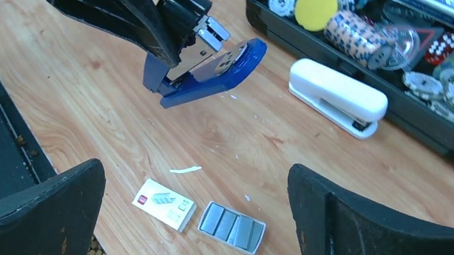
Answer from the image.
How far apart are the poker chip case @ (451,140) and the white stapler @ (350,102) in real space, point to point? Use m. Number only. 0.09
Find the true width of the white stapler @ (350,102). Use m. Number only. 0.05
What's the camera depth reading for the poker chip case? Use m. Number only. 0.28
Next: overall length of the white stapler @ (350,102). Use m. Number only. 0.10
How far into the scene is the white stapler @ (350,102), counting from the camera? Use m. Number only. 0.30
